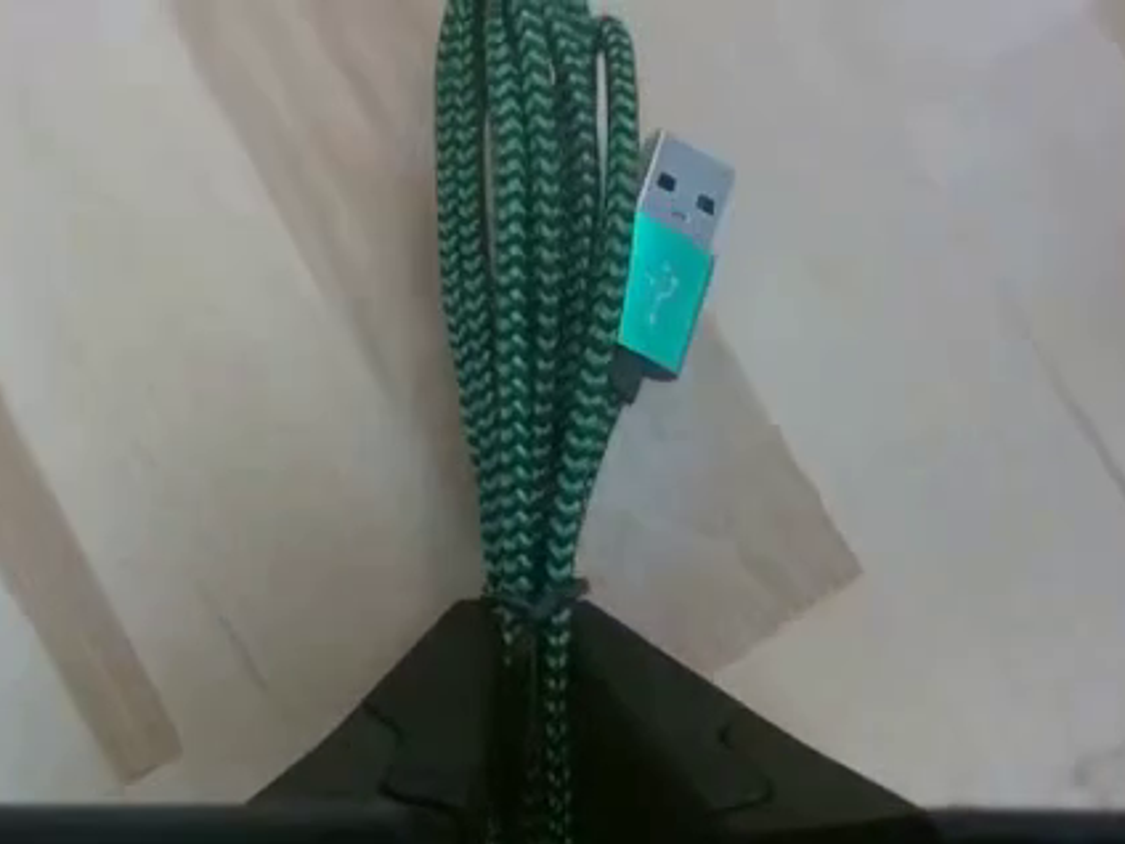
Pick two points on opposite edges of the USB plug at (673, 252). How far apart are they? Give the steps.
True span: about 3.0 cm
Endpoints: (651, 379), (692, 146)
Span in the image = sqrt((692 - 651)^2 + (379 - 146)^2) = 237 px
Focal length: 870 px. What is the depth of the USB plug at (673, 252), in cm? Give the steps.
Distance = focal length * true span / span in the image = 870 * 3.0 / 237 = 11.0 cm
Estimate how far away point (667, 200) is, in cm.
10.5
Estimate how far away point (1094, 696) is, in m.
0.118
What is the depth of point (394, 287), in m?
0.117
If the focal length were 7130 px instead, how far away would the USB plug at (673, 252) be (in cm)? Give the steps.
Distance = focal length * true span / span in the image = 7130 * 3.0 / 237 = 90.3 cm
